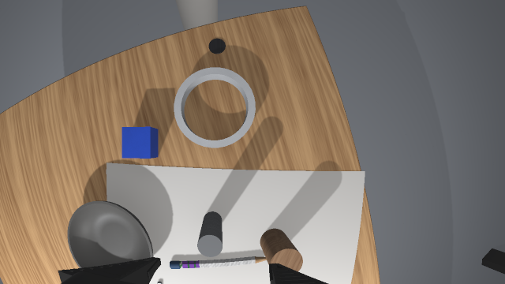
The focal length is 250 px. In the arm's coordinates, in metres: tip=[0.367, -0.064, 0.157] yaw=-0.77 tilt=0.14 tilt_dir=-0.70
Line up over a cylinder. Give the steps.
Cylinder: pixel (211, 235)
Going straight down, the gripper lands at: (216, 205)
Offset right in the image ≈ -0.004 m
Offset up in the image ≈ -0.008 m
Image right, in the arm's axes = (cos(yaw), sin(yaw)) = (cos(-0.77), sin(-0.77)) = (0.718, -0.696)
Image up, in the arm's axes = (-sin(yaw), cos(yaw)) = (0.696, 0.718)
Move = offset right · image right + offset up · image up = -0.004 · (0.718, -0.696) + (-0.008) · (0.696, 0.718) = (-0.008, -0.003) m
Target = tip + move = (0.367, -0.064) + (-0.008, -0.003) = (0.359, -0.067) m
Length of the move = √((-0.008)² + (-0.003)²) = 0.009 m
Lined up before moving (within 0.02 m)? 0.009 < 0.02, so yes
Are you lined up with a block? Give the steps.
Block: pixel (140, 142)
Going straight down, the gripper lands at: (216, 205)
Offset right in the image ≈ -0.083 m
Offset up in the image ≈ 0.077 m
Image right, in the arm's axes = (cos(yaw), sin(yaw)) = (cos(-0.77), sin(-0.77)) = (0.718, -0.696)
Image up, in the arm's axes = (-sin(yaw), cos(yaw)) = (0.696, 0.718)
Move = offset right · image right + offset up · image up = -0.083 · (0.718, -0.696) + 0.077 · (0.696, 0.718) = (-0.006, 0.113) m
Target = tip + move = (0.367, -0.064) + (-0.006, 0.113) = (0.361, 0.049) m
Length of the move = √((-0.006)² + 0.113²) = 0.113 m
Lined up (within 0.02 m)? 0.113 ≥ 0.02, so no
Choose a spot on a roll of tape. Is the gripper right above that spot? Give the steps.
Roll of tape: pixel (209, 76)
Going straight down, the gripper lands at: (216, 205)
Offset right in the image ≈ -0.007 m
Offset up in the image ≈ 0.154 m
Image right, in the arm's axes = (cos(yaw), sin(yaw)) = (cos(-0.77), sin(-0.77)) = (0.718, -0.696)
Image up, in the arm's axes = (-sin(yaw), cos(yaw)) = (0.696, 0.718)
Move = offset right · image right + offset up · image up = -0.007 · (0.718, -0.696) + 0.154 · (0.696, 0.718) = (0.102, 0.115) m
Target = tip + move = (0.367, -0.064) + (0.102, 0.115) = (0.469, 0.051) m
Length of the move = √(0.102² + 0.115²) = 0.154 m
Lined up (within 0.02 m)? 0.154 ≥ 0.02, so no
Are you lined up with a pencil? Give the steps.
Pencil: pixel (215, 263)
Going straight down, the gripper lands at: (216, 205)
Offset right in the image ≈ -0.005 m
Offset up in the image ≈ -0.074 m
Image right, in the arm's axes = (cos(yaw), sin(yaw)) = (cos(-0.77), sin(-0.77)) = (0.718, -0.696)
Image up, in the arm's axes = (-sin(yaw), cos(yaw)) = (0.696, 0.718)
Move = offset right · image right + offset up · image up = -0.005 · (0.718, -0.696) + (-0.074) · (0.696, 0.718) = (-0.055, -0.050) m
Target = tip + move = (0.367, -0.064) + (-0.055, -0.050) = (0.312, -0.114) m
Length of the move = √((-0.055)² + (-0.050)²) = 0.074 m
Lined up (within 0.02 m)? 0.074 ≥ 0.02, so no
